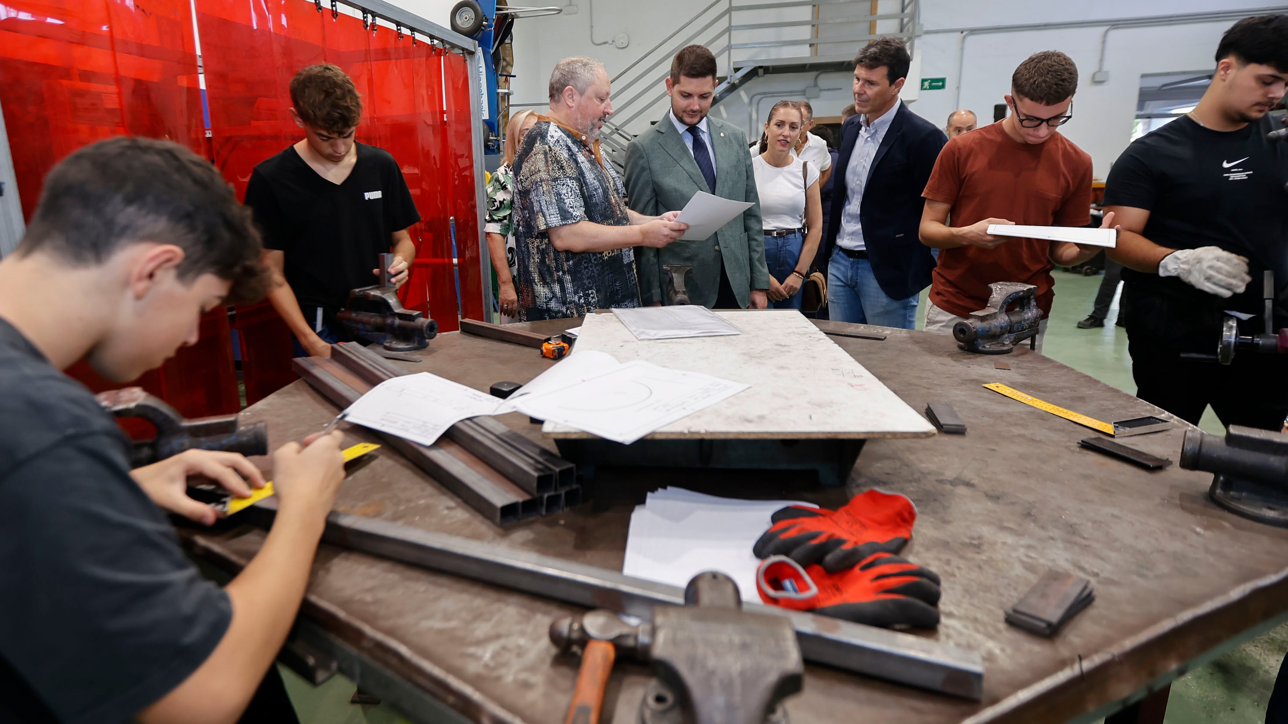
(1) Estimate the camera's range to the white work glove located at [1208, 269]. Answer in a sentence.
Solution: Measured from the camera, the white work glove located at [1208, 269] is 175.4cm away.
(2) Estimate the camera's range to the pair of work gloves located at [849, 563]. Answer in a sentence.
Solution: Measured from the camera, the pair of work gloves located at [849, 563] is 92.3cm away.
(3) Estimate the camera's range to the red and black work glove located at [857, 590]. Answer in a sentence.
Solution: Measured from the camera, the red and black work glove located at [857, 590] is 88.8cm away.
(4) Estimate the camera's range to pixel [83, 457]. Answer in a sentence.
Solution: Measured from the camera, pixel [83, 457] is 74.1cm away.
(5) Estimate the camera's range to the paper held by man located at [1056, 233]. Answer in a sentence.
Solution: Measured from the camera, the paper held by man located at [1056, 233] is 185.0cm away.
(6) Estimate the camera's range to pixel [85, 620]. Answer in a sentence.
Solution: Measured from the camera, pixel [85, 620] is 71.4cm away.
